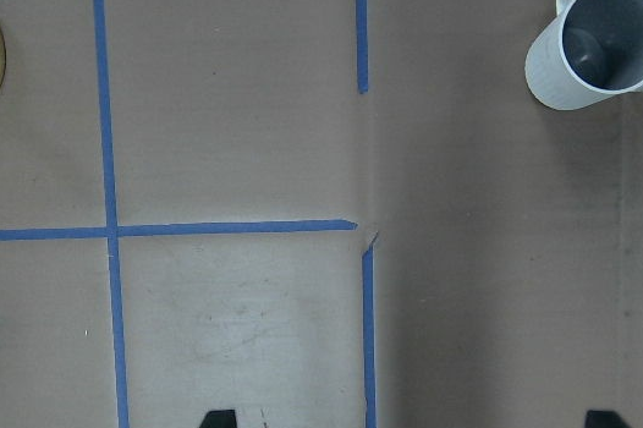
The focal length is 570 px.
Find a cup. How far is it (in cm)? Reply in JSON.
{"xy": [602, 48], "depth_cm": 50.3}
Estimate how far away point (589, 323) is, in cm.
53.6
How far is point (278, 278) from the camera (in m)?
0.537
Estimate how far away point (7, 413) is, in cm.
55.0
